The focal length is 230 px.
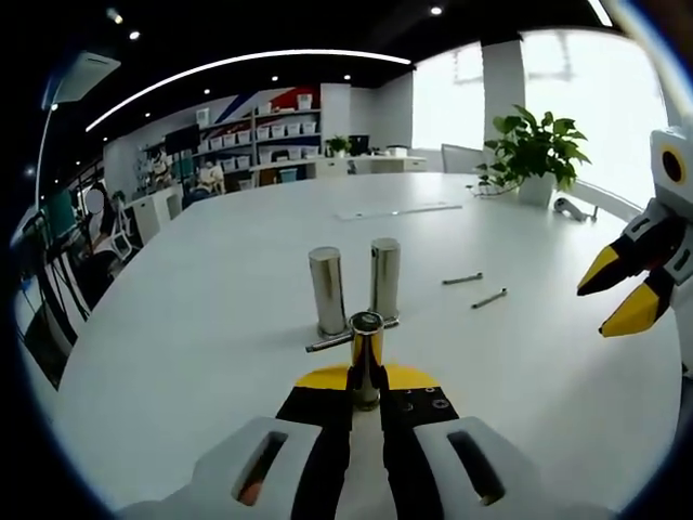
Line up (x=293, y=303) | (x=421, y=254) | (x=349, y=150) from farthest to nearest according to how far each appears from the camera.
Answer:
(x=349, y=150) > (x=421, y=254) > (x=293, y=303)

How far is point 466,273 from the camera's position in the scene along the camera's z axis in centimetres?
23.7

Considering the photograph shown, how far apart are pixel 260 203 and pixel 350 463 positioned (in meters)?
0.616

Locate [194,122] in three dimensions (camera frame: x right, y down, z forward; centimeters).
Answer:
(-387.3, -330.1, 346.8)

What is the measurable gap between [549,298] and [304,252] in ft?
0.979

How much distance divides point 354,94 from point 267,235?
5.889 meters

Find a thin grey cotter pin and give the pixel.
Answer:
[324,342]

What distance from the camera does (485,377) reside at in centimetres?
12.2

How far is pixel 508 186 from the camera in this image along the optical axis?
621 mm

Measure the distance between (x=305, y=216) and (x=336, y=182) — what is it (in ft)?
1.427

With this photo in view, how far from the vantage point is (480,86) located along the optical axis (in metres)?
2.186

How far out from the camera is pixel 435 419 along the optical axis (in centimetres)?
5.9

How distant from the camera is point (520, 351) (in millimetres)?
135

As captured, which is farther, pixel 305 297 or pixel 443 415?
pixel 305 297

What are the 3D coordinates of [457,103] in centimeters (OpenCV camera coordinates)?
(150.4, -253.9, 270.7)

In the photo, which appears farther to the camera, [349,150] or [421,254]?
[349,150]

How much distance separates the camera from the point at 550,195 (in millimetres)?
573

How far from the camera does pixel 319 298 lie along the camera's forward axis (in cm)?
14.5
